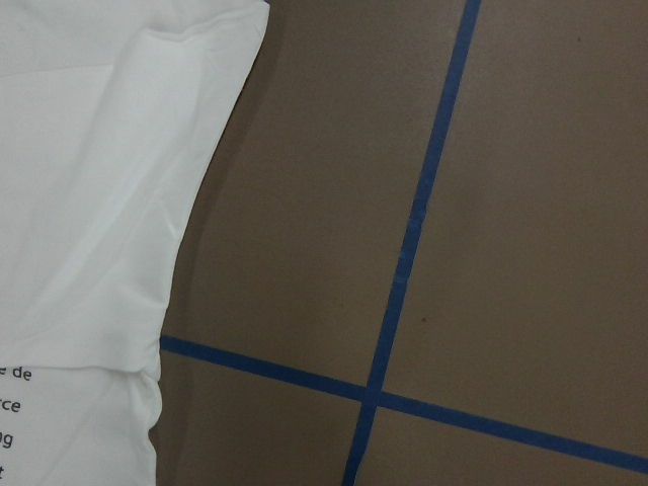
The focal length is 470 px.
What depth does the camera see pixel <288, 416> at? In mm, please. Format: JSON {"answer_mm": 307}
Where along the depth axis is pixel <625, 139>, counting from the camera? In mm, please. Format: JSON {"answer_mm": 310}
What is the depth value of pixel <505, 431>? In mm, please. Format: JSON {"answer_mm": 306}
What distance separates pixel <60, 375> from the camera? In mm, please. Format: JSON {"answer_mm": 302}
i need the depth for pixel <547, 280>
In mm, please. Format: JSON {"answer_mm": 308}
Distance from camera to pixel <16, 422>: does it exceed 100 mm? Format: JSON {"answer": true}
Estimate the camera's range to pixel <449, 261>. In mm, please. Format: JSON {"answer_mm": 309}
